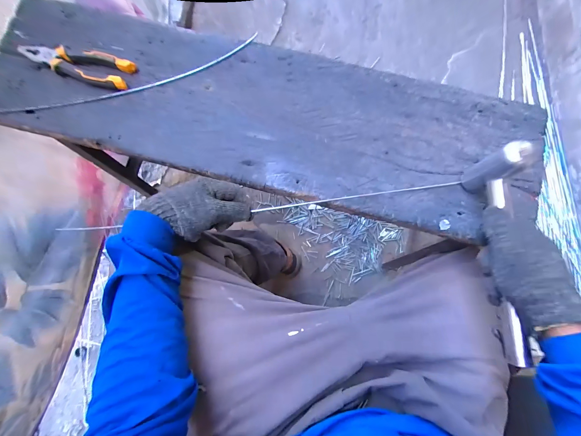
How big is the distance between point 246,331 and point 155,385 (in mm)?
118

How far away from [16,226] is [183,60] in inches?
17.86

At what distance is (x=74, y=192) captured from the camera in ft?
2.172

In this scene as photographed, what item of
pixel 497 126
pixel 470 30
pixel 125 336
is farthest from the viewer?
pixel 470 30

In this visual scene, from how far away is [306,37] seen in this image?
2.948 feet

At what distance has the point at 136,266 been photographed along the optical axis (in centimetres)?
27.8

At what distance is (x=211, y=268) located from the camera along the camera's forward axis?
370 millimetres

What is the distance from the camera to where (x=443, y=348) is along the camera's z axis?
37.8 cm

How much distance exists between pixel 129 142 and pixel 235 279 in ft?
0.924

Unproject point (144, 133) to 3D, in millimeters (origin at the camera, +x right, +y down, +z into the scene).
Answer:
(-237, -136, 421)

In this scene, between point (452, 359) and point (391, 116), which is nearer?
point (452, 359)

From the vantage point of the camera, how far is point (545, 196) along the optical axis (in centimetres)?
80.1

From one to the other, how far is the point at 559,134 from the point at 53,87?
1.330 m

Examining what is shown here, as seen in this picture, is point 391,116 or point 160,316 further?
point 391,116

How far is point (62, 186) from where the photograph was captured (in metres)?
0.630

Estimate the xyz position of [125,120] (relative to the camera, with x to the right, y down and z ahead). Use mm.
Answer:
(-273, -162, 431)

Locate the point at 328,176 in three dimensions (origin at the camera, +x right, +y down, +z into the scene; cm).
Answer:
(6.0, -6.6, 41.4)

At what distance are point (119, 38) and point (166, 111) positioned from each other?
0.591 feet

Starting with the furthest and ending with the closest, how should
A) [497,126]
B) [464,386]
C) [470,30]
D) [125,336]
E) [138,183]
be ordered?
[470,30] > [138,183] > [497,126] > [464,386] > [125,336]

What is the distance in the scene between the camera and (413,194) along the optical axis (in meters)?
0.406

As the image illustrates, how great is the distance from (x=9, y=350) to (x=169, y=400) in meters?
0.417

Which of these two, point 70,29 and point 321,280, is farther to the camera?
point 321,280

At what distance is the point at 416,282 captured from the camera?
0.420 metres
